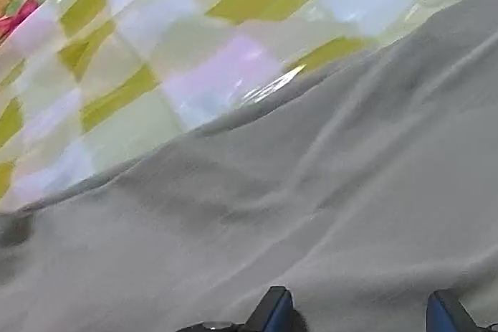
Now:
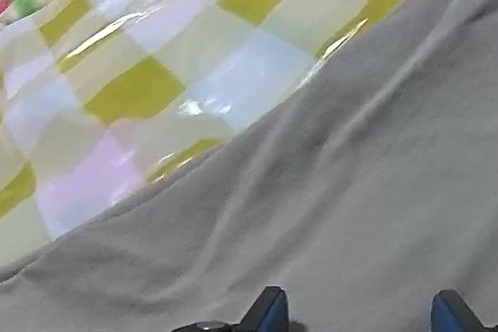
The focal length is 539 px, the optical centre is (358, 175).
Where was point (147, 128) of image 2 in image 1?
[278, 28]
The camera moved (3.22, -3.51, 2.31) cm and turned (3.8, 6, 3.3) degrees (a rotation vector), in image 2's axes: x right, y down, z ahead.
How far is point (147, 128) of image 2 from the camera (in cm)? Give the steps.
Same point in image 1: (278, 28)
Lens distortion: too large to triangulate
Depth ≈ 26.8 cm
